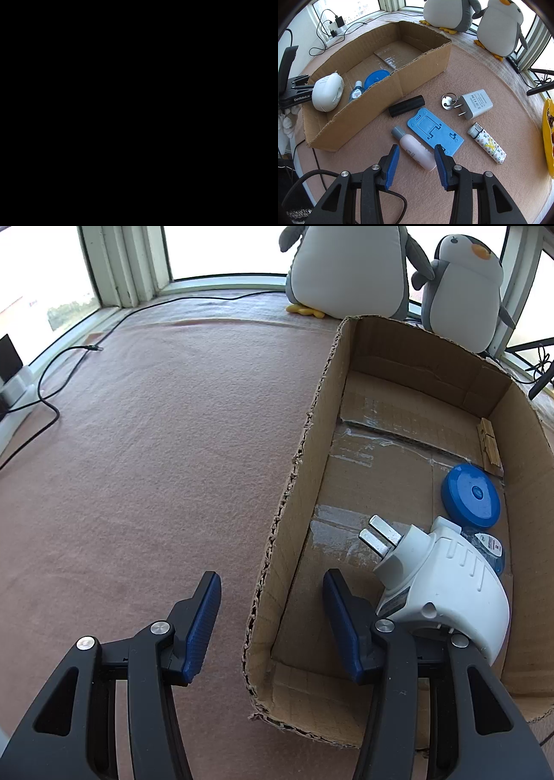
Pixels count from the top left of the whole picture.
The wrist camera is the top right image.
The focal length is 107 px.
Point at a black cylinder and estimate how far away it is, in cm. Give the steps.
Location: (406, 106)
Endpoints: (389, 112), (424, 99)
Size in pixels = √((424 - 389)² + (112 - 99)²) = 37 px
Actual size ≈ 5.2 cm
Depth = focal length × actual size / size in pixels = 107 × 5.2 / 37 = 15.0 cm
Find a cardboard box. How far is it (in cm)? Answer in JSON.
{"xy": [421, 69], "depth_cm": 12.7}
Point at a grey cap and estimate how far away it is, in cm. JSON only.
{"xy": [398, 132], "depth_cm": 13.4}
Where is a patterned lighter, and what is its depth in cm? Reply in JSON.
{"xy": [487, 143], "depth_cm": 12.7}
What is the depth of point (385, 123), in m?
0.154
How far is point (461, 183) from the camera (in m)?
0.058
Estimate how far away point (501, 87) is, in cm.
16.8
